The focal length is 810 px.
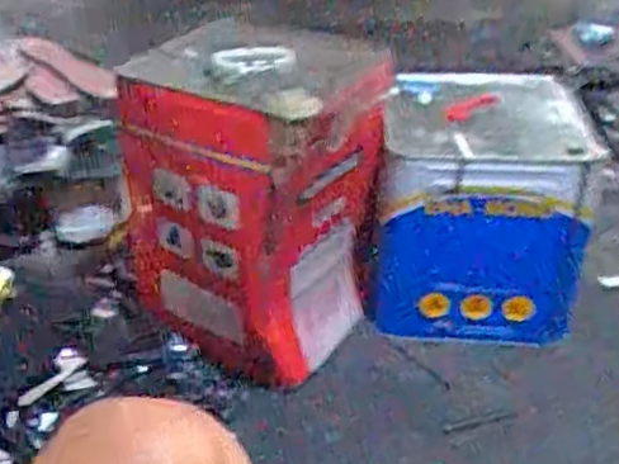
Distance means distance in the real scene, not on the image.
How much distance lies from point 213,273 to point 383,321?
217 mm

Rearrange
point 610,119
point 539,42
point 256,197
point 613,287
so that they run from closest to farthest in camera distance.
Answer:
point 256,197
point 613,287
point 610,119
point 539,42

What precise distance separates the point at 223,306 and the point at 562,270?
1.299 ft

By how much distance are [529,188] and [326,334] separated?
0.973 ft

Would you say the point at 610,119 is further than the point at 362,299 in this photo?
Yes

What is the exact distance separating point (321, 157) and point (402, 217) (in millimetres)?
113

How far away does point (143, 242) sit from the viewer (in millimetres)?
973

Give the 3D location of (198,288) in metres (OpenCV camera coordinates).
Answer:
(-0.130, 0.066, 0.945)

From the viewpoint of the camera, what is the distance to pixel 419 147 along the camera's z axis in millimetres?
927

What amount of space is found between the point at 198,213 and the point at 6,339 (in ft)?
0.937

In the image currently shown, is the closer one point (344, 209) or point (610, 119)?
point (344, 209)

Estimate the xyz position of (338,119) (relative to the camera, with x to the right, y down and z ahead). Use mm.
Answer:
(31, -122, 881)

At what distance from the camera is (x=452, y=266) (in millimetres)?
955

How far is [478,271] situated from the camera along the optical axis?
3.135 ft

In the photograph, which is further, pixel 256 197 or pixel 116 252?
pixel 116 252

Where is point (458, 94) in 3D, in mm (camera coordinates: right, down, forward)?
(181, -168, 998)

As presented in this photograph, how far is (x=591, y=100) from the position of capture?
5.325 feet

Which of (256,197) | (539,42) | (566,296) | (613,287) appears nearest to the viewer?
(256,197)

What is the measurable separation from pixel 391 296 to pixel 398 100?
0.249 m

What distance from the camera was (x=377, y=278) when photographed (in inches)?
37.87

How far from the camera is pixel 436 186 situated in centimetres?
89.3

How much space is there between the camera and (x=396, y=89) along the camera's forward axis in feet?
3.394

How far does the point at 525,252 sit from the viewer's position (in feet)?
3.085
